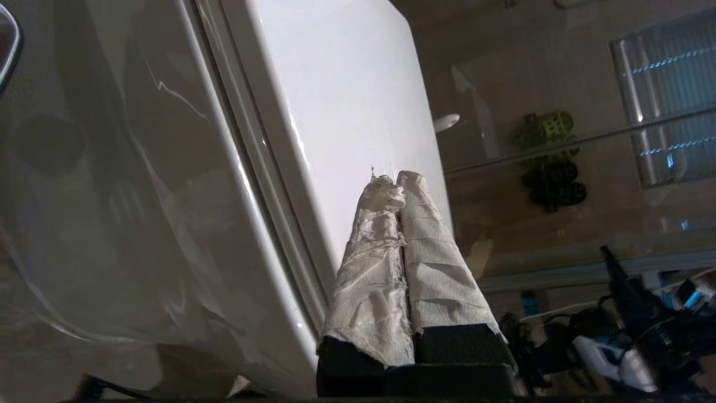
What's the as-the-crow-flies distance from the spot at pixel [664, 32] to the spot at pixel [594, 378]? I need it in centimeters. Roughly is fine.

roughly 124 cm

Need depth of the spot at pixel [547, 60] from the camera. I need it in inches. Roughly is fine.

roughly 53 in

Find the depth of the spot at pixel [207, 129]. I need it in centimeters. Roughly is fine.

roughly 22 cm

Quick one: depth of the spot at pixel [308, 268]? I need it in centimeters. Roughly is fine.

roughly 24 cm

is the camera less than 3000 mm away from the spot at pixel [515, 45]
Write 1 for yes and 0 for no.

1

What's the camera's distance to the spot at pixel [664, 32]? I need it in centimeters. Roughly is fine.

roughly 121 cm

